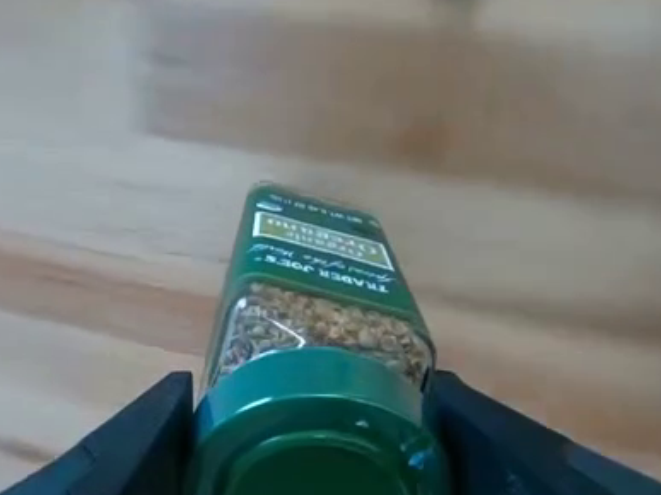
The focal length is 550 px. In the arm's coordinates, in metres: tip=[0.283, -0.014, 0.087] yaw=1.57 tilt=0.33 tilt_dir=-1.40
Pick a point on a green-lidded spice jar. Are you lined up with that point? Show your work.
Green-lidded spice jar: at (318, 376)
Where the gripper would land: (309, 394)
Error right in the picture ≈ 0.006 m
Error up in the picture ≈ 0.017 m
Picture right, in the arm's axes = (cos(yaw), sin(yaw)) = (cos(1.57), sin(1.57)) = (0.001, 1.000)
Picture up, in the arm's axes = (-sin(yaw), cos(yaw)) = (-1.000, 0.001)
Move = error right × picture right + error up × picture up = 0.006 × (0.001, 1.000) + 0.017 × (-1.000, 0.001) = (-0.017, 0.006) m
Goal = tip + move = (0.283, -0.014) + (-0.017, 0.006) = (0.266, -0.008) m
Distance to move = √((-0.017)² + 0.006²) = 0.018 m
Lined up (within 0.02 m)? 0.018 < 0.02, so yes
